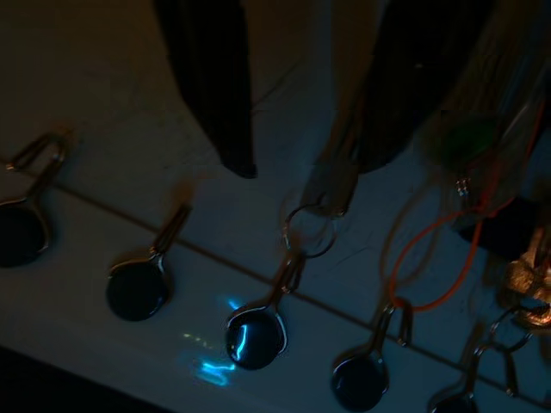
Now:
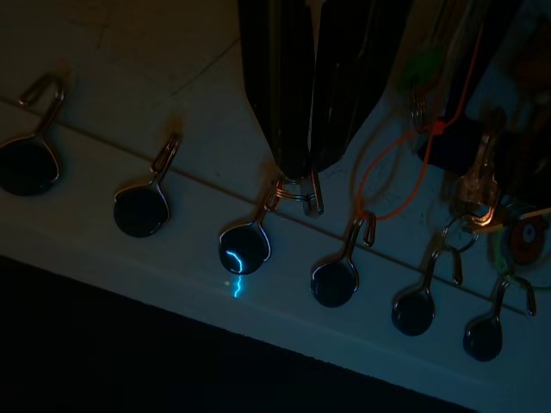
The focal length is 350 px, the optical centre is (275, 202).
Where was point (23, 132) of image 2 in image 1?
moved
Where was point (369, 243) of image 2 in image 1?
moved
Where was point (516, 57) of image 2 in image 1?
out of view
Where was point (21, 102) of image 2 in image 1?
moved
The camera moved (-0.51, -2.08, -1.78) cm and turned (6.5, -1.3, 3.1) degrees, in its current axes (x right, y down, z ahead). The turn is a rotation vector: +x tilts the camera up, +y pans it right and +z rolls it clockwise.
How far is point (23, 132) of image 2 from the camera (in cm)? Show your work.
In image 1: it moved, so can't triangulate
Depth by eye ≈ 11.4 cm
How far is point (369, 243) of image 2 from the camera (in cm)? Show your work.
In image 1: it moved, so can't triangulate
Depth by eye ≈ 13.8 cm
